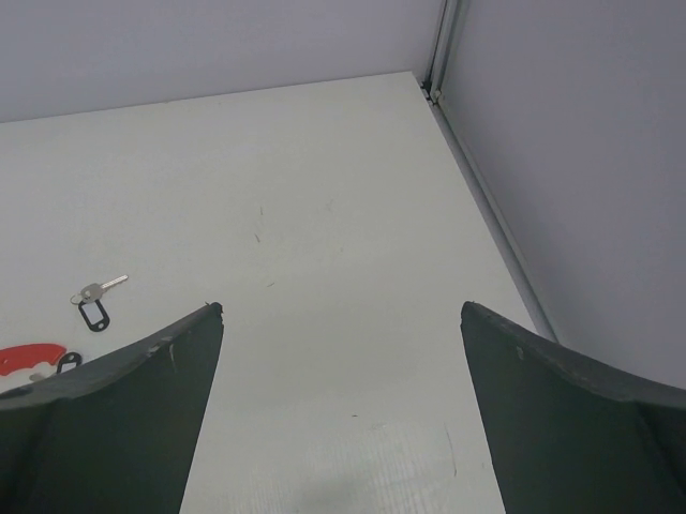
- the surface at <520, 333> z distance from camera: 110 millimetres
- camera range to the surface at <165, 193>: 553 millimetres
- z offset the surface at <321, 248> from the surface at <613, 25>: 146 millimetres
- real distance the surface at <321, 248> to the surface at <401, 470>: 259 millimetres
- range the surface at <406, 407> to the surface at <613, 25>: 402 millimetres
- 3D dist the surface at <165, 193> to the surface at <420, 482>: 459 millimetres
- the surface at <420, 482> depth (from camera): 385 millimetres
- depth to the surface at <406, 407>: 419 millimetres
